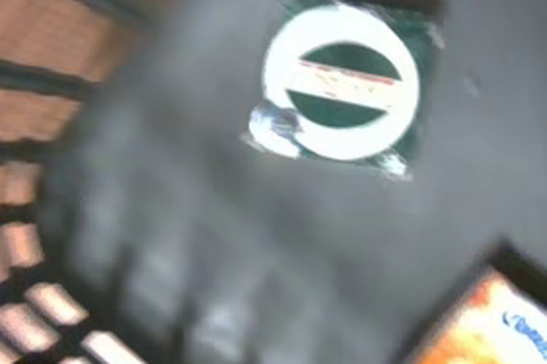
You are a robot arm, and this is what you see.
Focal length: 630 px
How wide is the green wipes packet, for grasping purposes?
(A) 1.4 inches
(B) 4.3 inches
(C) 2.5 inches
(C) 2.5 inches

